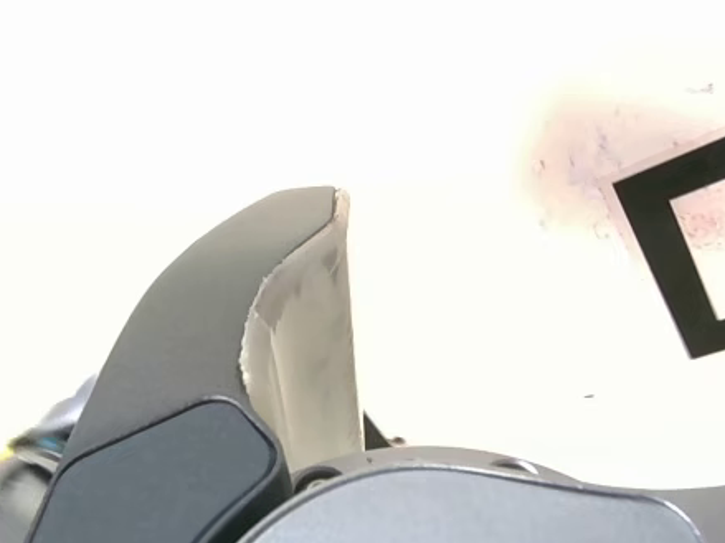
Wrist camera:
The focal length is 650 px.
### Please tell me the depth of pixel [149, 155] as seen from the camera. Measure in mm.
The depth is 307 mm.

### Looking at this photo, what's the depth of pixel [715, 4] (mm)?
Around 235 mm.

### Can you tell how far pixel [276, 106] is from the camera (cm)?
Looks like 28.3 cm.

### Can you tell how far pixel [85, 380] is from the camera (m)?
Looks like 0.401 m.

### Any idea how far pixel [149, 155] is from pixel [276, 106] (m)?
Around 0.071 m, point to point.

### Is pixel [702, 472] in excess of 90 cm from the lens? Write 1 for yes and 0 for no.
0

